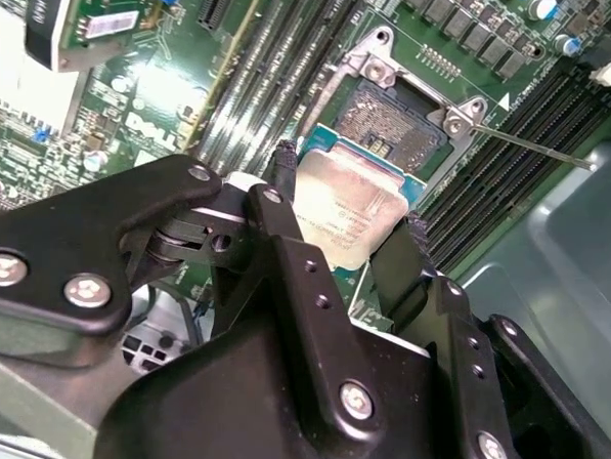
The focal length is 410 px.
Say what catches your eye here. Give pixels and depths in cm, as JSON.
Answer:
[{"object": "cpu", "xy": [343, 214], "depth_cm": 14.7}, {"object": "thin metal locking lever", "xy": [527, 145], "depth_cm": 15.4}]

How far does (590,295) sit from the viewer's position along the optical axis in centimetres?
16.7

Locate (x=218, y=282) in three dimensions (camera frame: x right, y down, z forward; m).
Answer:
(-0.023, 0.014, 0.109)

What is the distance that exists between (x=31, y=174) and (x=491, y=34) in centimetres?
24.3

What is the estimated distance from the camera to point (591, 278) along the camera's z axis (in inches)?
6.71

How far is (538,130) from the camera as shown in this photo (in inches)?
7.53

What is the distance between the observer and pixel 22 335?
0.182 ft

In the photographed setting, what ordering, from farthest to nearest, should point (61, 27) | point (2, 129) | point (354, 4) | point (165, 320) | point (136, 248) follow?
point (165, 320) > point (2, 129) > point (354, 4) > point (61, 27) > point (136, 248)

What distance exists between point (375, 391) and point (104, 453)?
0.039 m

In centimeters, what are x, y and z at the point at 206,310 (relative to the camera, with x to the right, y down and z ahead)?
(-6.3, 5.1, 25.7)

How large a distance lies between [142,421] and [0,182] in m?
0.236

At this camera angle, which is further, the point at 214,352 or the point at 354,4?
the point at 354,4

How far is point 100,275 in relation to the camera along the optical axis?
0.065 m

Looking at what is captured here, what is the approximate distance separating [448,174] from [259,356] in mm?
170

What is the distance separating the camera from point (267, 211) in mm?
103

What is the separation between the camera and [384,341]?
0.088 meters

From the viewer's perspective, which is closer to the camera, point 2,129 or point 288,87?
point 288,87

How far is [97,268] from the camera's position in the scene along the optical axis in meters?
0.065
